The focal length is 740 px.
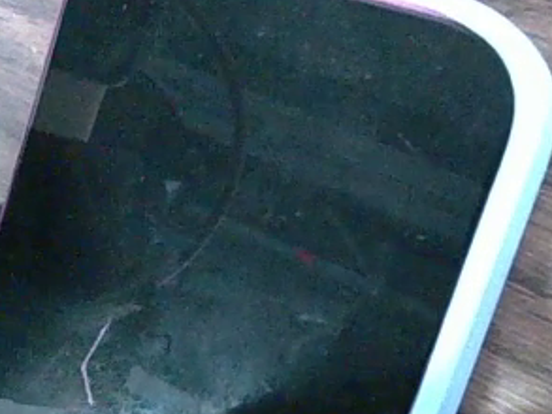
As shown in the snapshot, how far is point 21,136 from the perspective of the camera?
147 millimetres

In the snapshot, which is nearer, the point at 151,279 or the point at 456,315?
the point at 456,315

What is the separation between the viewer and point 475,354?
0.089 meters

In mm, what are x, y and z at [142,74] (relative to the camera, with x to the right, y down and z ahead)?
(-19, -19, 108)

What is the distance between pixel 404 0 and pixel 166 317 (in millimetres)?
53

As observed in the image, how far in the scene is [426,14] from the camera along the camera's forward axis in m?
0.087

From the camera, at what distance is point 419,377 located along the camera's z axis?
86 mm

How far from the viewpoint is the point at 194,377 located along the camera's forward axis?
0.331 ft

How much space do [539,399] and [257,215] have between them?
4.3 cm

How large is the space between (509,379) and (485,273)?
0.060 feet

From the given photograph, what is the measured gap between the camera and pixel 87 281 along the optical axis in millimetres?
111

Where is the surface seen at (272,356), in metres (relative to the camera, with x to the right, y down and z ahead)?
(0.000, 0.020, 0.095)

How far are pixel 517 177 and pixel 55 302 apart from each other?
2.80 inches

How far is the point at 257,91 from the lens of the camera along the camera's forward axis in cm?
9.8

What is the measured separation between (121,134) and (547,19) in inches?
2.39

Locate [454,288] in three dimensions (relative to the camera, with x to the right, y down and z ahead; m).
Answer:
(0.021, 0.010, 0.084)

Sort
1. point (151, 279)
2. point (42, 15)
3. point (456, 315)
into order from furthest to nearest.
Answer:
point (42, 15) → point (151, 279) → point (456, 315)

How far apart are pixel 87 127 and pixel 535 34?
0.065m

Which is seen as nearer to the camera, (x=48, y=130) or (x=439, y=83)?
(x=439, y=83)

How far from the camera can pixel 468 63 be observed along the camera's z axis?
0.084 metres

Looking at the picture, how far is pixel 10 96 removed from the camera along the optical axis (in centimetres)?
15.0

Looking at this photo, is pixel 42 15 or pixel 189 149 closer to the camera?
pixel 189 149

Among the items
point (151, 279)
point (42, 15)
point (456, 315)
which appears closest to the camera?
point (456, 315)
